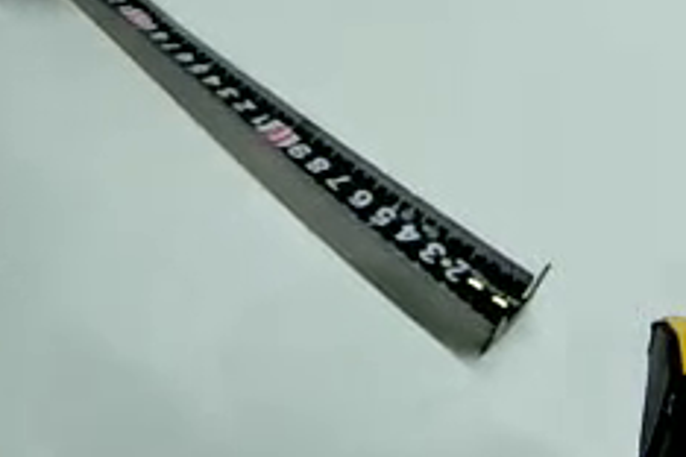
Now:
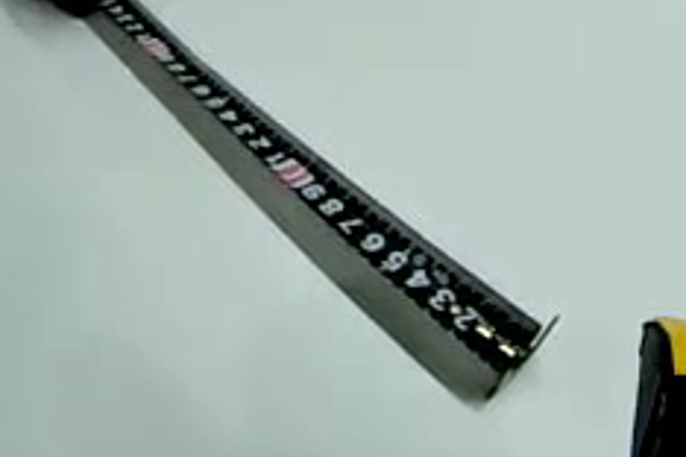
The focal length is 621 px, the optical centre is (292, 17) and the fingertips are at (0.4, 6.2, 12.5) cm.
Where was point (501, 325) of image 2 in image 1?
[493, 276]
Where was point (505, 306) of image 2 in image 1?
[496, 257]
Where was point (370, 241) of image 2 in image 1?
[359, 197]
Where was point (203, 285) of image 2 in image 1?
[193, 249]
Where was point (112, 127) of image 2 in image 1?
[97, 99]
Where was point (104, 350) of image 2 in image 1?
[94, 321]
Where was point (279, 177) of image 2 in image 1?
[266, 138]
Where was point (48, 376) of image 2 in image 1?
[39, 354]
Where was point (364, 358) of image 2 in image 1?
[356, 315]
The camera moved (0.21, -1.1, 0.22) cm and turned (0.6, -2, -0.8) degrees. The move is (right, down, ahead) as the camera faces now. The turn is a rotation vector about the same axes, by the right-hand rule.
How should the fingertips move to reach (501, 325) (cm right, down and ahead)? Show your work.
Match in image 1: (493, 276)
Lens distortion: too large to triangulate
Estimated depth ≈ 15.8 cm
Right of the camera ≈ 6.1 cm
Down from the camera ≈ 9.0 cm
Offset = (right, down, depth) − fingertips = (6.1, 9.0, 15.8) − (0.4, 6.2, 12.5) = (5.7, 2.8, 3.3) cm
Is that point where the fingertips would close? no
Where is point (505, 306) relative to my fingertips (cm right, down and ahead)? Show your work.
Match in image 1: (496, 257)
Lens distortion: too large to triangulate
Estimated depth ≈ 16.3 cm
Right of the camera ≈ 6.3 cm
Down from the camera ≈ 8.6 cm
Offset = (right, down, depth) − fingertips = (6.3, 8.6, 16.3) − (0.4, 6.2, 12.5) = (5.9, 2.4, 3.8) cm
Is that point where the fingertips would close? no
